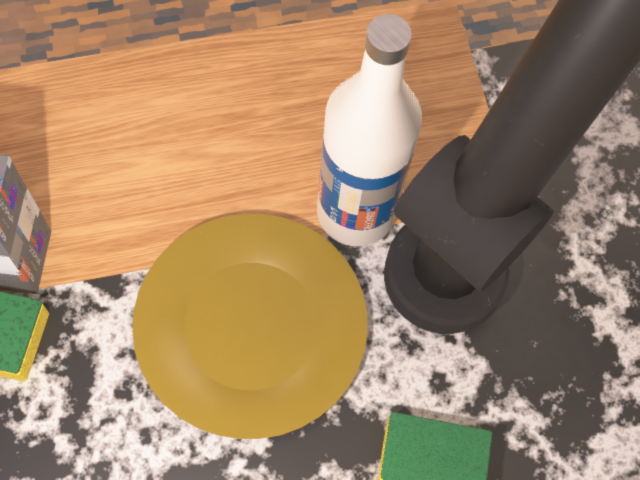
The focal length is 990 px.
400 mm: is the bottle at (369, 139) farther than that from the camera?
Answer:
Yes
Could you check which is nearer to the camera, pixel (602, 69) or pixel (325, 372)? Tell me briefly.
Answer:
Pixel (602, 69).
Give an estimate of the distance between the plate at (250, 326) and the bottle at (369, 139). A rough figure will do. Tell me briefly.
Answer:
About 237 mm, straight-line.
does the camera sit more than 1000 mm from pixel (8, 175)
Answer:
No
Of pixel (536, 98) and the plate at (250, 326), which lies nearer to the camera? Tell me briefly.
Answer:
Looks like pixel (536, 98).
depth of pixel (419, 158)
A rough figure will do. Tell me briefly.
Answer:
Roughly 974 mm from the viewpoint.
Estimate how far pixel (602, 69) lies from pixel (536, 98) in the physical scene. A rough figure will do. Answer in a sentence.
Answer:
I'd say 50 mm.
